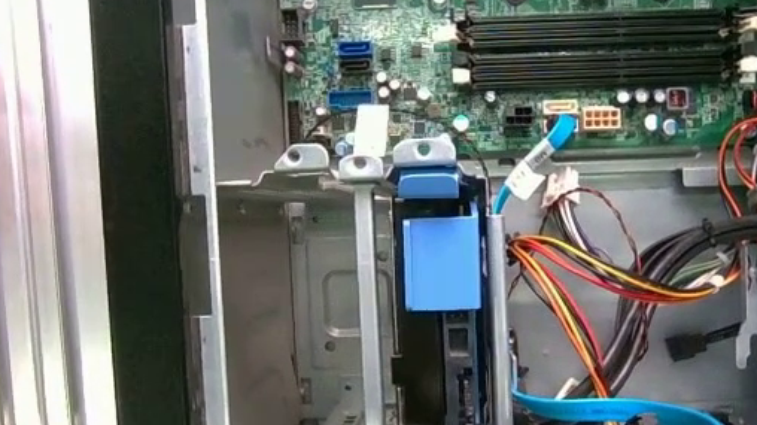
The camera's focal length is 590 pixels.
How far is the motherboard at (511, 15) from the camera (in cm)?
29.4
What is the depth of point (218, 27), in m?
0.229
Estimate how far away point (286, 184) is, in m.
0.188
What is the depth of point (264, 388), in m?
0.256
